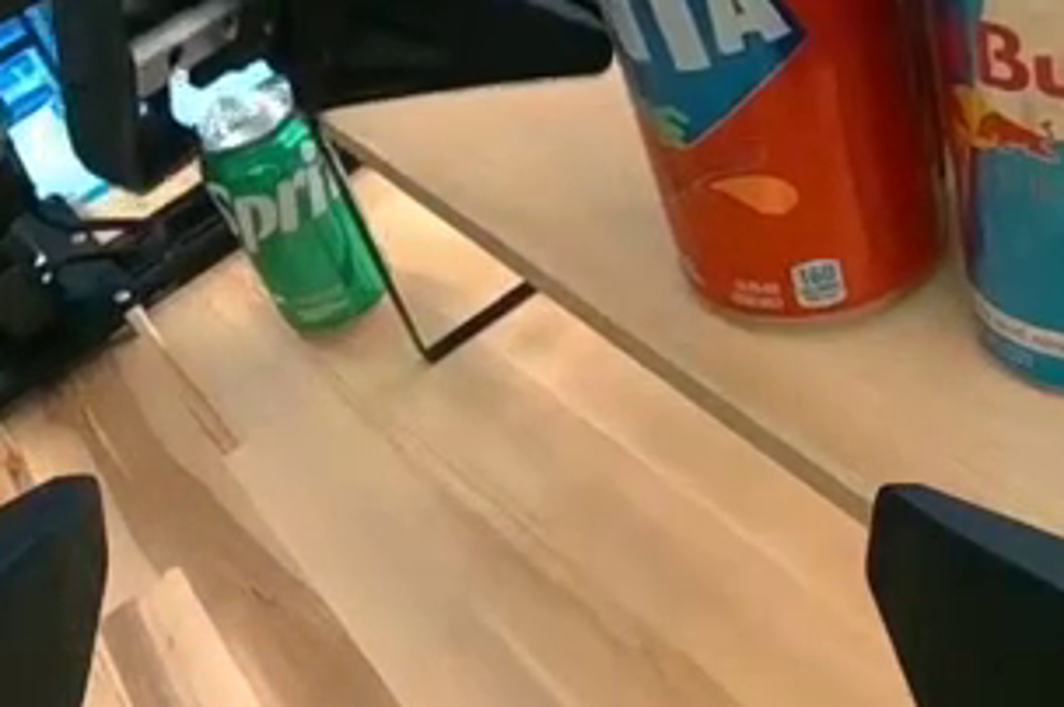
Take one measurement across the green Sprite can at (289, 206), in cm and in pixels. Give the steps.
True size ≈ 5.7 cm
Edges: (239, 236), (335, 179)
Size in pixels = √((335 - 239)² + (236 - 179)²) = 112 px
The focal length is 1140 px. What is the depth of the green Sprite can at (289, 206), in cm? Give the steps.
Depth = focal length · true size / size in pixels = 1140 · 5.7 / 112 = 58.0 cm
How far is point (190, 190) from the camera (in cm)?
76.5
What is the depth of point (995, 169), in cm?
20.7
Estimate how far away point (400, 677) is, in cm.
42.6
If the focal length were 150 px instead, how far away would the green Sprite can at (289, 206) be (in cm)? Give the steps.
Depth = focal length · true size / size in pixels = 150 · 5.7 / 112 = 7.6 cm
